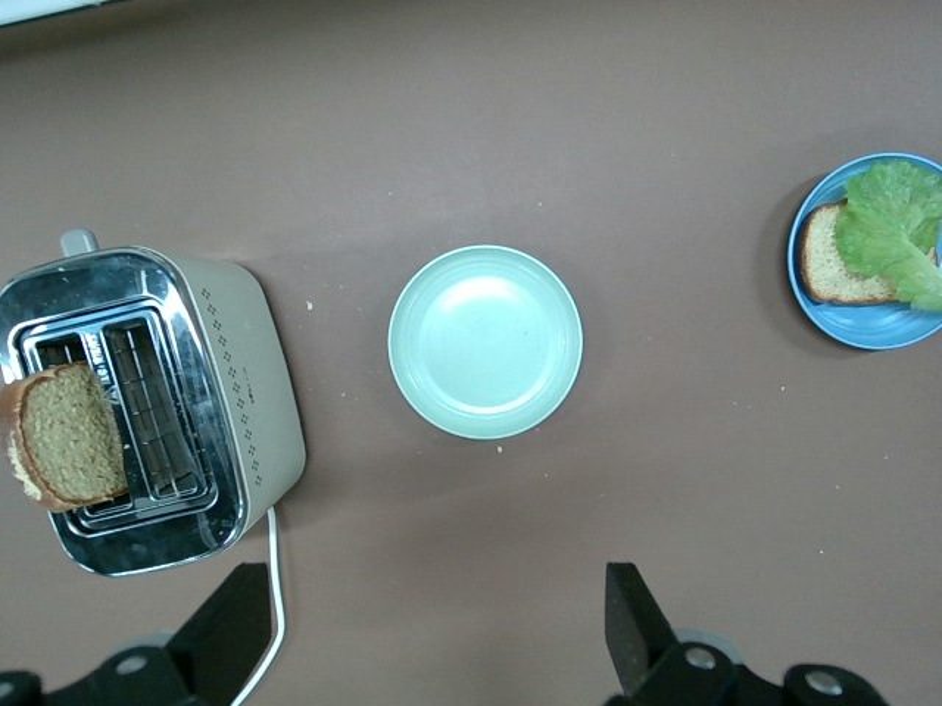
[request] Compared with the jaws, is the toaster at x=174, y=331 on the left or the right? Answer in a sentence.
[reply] With the gripper as reference, the toaster sits to the left.
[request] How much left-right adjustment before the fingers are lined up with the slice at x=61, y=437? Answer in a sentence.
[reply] The horizontal offset in the image from the tool tip to the slice at x=61, y=437 is 28.9 centimeters left.
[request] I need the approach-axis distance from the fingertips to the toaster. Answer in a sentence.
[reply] The forward distance from the fingertips along the gripper's pointing direction to the toaster is 26.4 centimeters.
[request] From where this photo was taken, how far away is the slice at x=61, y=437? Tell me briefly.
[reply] The camera depth at the slice at x=61, y=437 is 40.7 centimeters.
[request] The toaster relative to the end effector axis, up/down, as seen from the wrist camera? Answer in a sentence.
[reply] In the gripper frame, the vertical correction needed to align with the toaster is 6.0 centimeters up.
